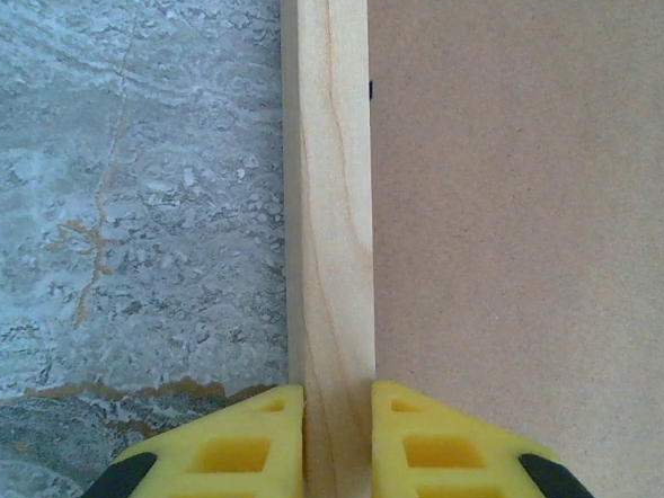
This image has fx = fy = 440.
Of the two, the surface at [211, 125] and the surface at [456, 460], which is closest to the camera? The surface at [456, 460]
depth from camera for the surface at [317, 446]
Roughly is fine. About 9cm
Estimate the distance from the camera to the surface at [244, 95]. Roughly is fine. About 10cm
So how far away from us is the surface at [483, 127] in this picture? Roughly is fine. About 11cm
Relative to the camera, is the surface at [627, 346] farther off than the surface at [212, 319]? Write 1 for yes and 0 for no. 1
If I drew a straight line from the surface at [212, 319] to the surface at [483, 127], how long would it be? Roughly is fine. About 8cm
